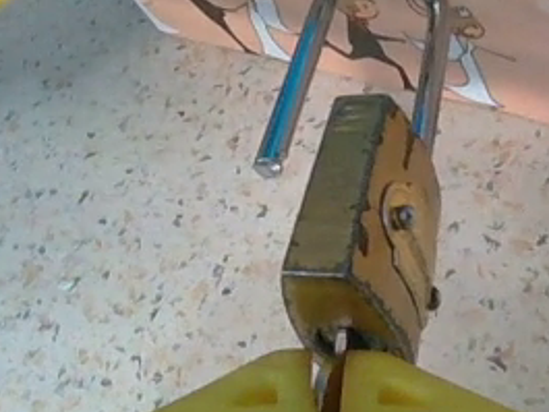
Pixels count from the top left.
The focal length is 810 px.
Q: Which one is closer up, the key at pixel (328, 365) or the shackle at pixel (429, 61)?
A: It looks like the key is nearer.
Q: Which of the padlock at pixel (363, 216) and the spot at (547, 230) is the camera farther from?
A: Looks like the spot at (547, 230).
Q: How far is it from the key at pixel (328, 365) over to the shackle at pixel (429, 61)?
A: The distance is about 2.4 inches.
